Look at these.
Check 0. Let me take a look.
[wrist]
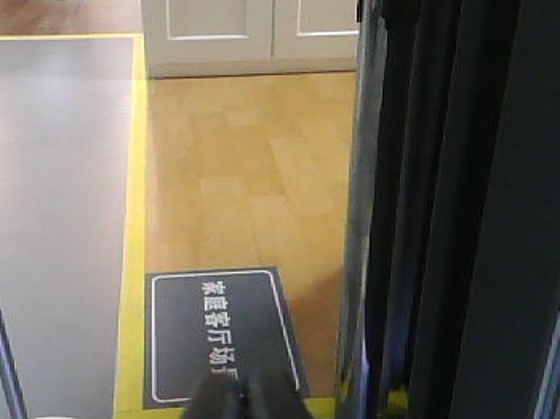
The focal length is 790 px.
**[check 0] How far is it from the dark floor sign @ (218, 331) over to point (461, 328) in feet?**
That's roughly 4 ft.

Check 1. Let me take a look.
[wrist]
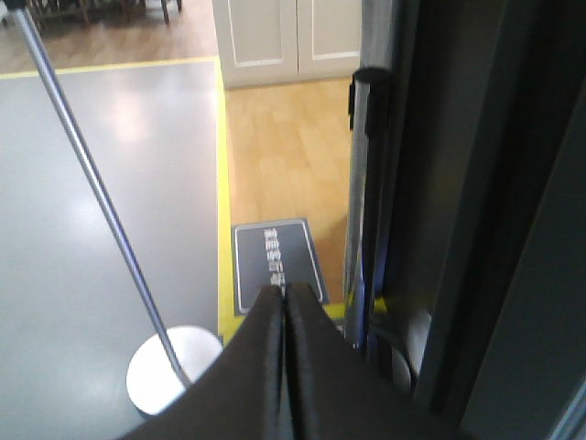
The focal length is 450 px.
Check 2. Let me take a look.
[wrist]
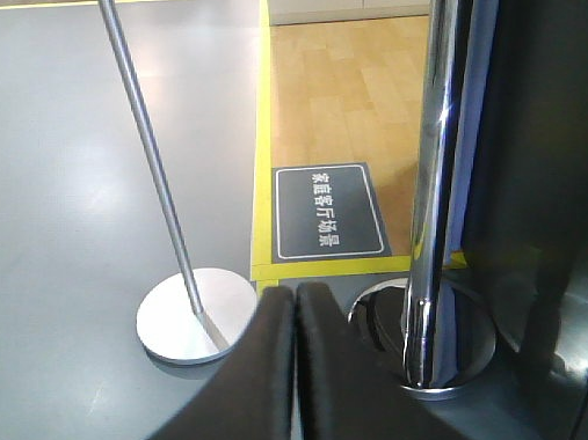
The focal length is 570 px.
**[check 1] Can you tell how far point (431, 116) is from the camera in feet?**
3 ft, roughly.

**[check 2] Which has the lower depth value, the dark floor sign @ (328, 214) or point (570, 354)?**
Should be point (570, 354).

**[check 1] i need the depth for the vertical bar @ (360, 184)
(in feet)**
Looks like 3 ft.

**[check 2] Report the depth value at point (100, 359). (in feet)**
It's about 4 ft away.

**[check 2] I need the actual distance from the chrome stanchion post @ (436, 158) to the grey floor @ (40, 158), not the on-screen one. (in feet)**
My estimate is 5 ft.

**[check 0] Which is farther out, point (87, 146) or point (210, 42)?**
point (210, 42)

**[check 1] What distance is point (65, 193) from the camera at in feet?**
Close to 7 ft.

